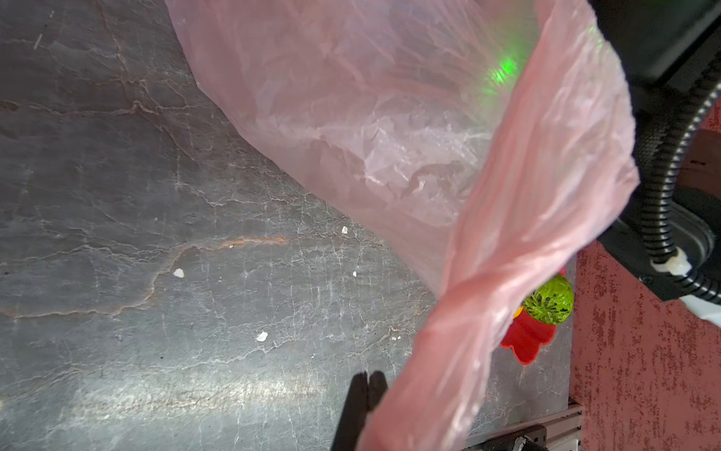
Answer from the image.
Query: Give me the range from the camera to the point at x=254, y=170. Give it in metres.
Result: 0.25 m
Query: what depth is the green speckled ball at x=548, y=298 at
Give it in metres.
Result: 0.39 m
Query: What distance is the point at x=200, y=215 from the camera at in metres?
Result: 0.22 m
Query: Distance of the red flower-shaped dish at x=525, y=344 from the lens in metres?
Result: 0.43 m
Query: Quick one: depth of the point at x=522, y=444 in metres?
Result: 0.47 m
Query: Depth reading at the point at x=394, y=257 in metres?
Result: 0.34 m
